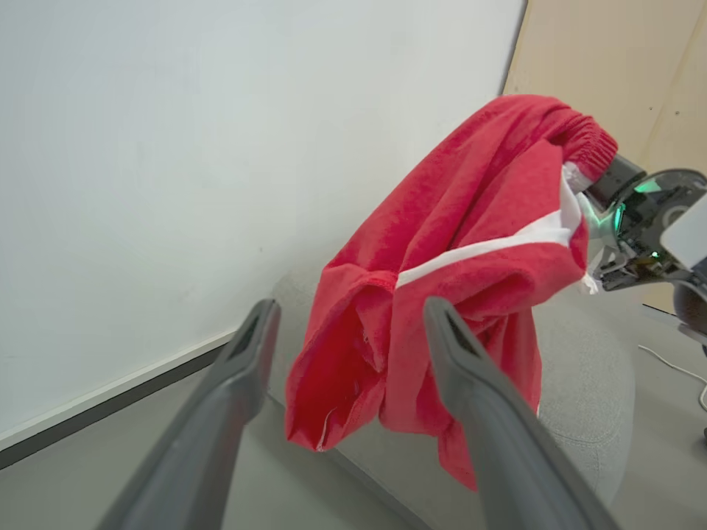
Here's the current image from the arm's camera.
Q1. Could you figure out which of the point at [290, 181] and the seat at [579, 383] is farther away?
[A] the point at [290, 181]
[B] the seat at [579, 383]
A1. A

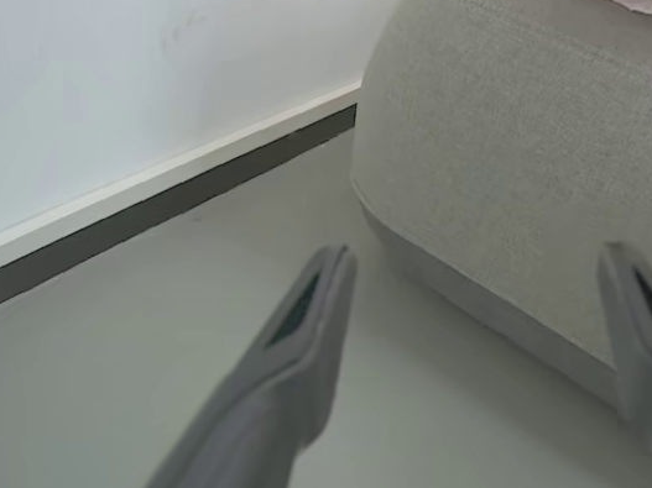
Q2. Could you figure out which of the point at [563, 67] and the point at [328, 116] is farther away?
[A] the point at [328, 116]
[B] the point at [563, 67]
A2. A

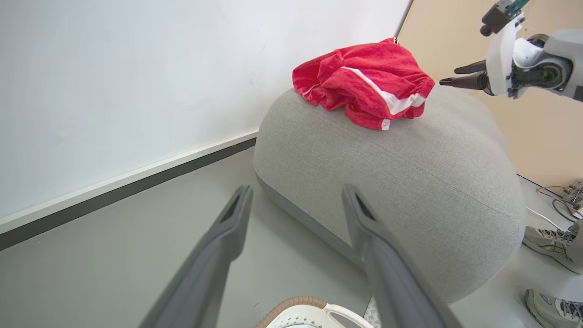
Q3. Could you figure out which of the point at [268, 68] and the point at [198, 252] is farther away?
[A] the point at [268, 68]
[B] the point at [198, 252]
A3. A

